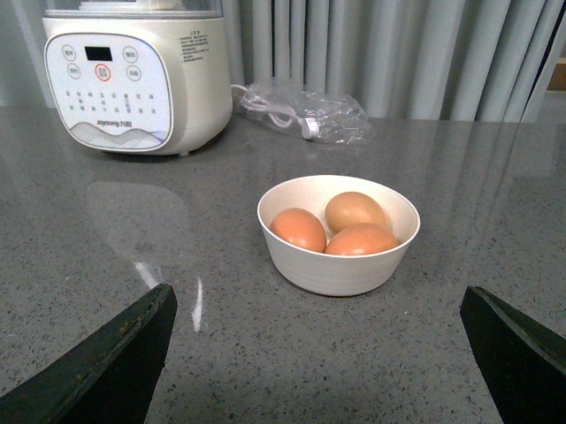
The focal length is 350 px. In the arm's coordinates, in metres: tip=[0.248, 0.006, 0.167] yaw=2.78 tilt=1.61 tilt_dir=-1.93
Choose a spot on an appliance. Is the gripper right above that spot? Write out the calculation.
Appliance: at (137, 79)
Going straight down, the gripper lands: below the image
Gap right in the image: about -0.175 m
Gap up in the image: about 0.340 m
Image right, in the arm's axes = (cos(yaw), sin(yaw)) = (cos(2.78), sin(2.78)) = (-0.935, 0.354)
Image up, in the arm's axes = (-sin(yaw), cos(yaw)) = (-0.354, -0.935)
Move = gap right * image right + gap up * image up = -0.175 * (-0.935, 0.354) + 0.340 * (-0.354, -0.935) = (0.043, -0.380) m
New position = tip + move = (0.248, 0.006) + (0.043, -0.380) = (0.291, -0.374) m
Length of the move = sqrt(0.043^2 + (-0.380)^2) = 0.382 m
Lined up (within 0.02 m)? 0.382 >= 0.02, so no
